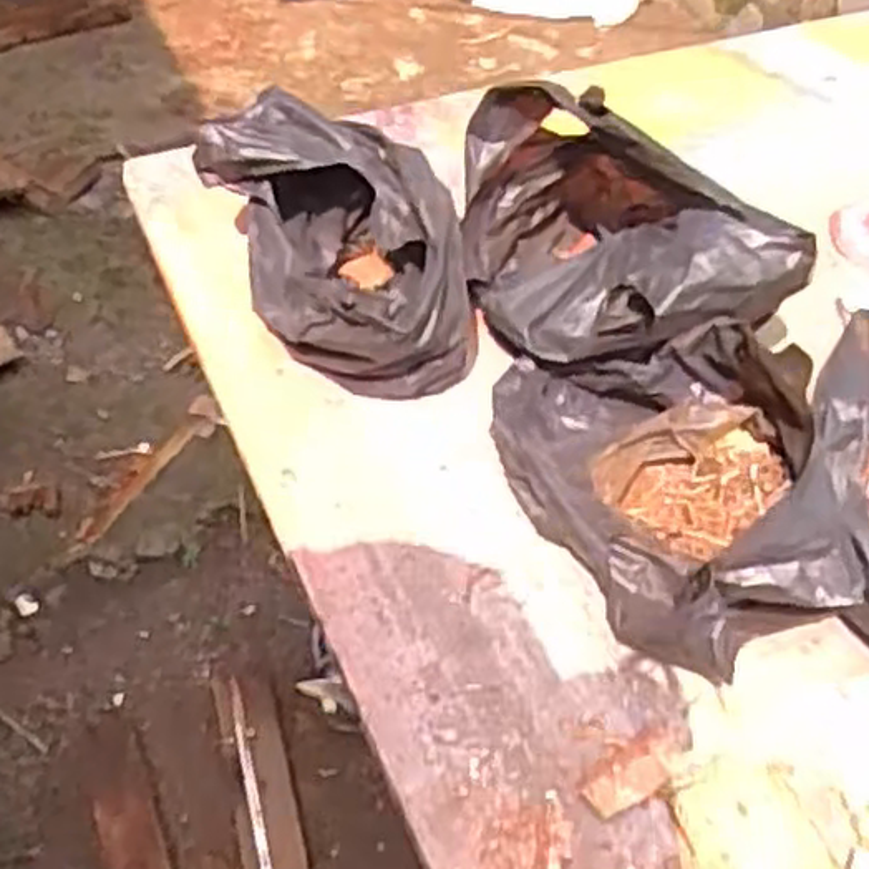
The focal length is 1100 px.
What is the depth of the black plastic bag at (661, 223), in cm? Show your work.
Opposite edges: (462, 238), (815, 238)
Actual size ≈ 20.6 cm
Size in the image = 815 - 462 = 353 px
Depth = focal length × actual size / size in the image = 1100 × 20.6 / 353 = 64.2 cm
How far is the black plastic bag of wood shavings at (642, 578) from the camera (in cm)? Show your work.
Opposite edges: (639, 361), (719, 684)
Actual size ≈ 16.5 cm
Size in the image = √((719 - 639)² + (684 - 361)²) = 333 px
Depth = focal length × actual size / size in the image = 1100 × 16.5 / 333 = 54.5 cm
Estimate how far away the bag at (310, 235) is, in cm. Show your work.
Opposite edges: (275, 86), (405, 400)
Actual size ≈ 19.9 cm
Size in the image = √((405 - 275)² + (400 - 86)²) = 340 px
Depth = focal length × actual size / size in the image = 1100 × 19.9 / 340 = 64.4 cm
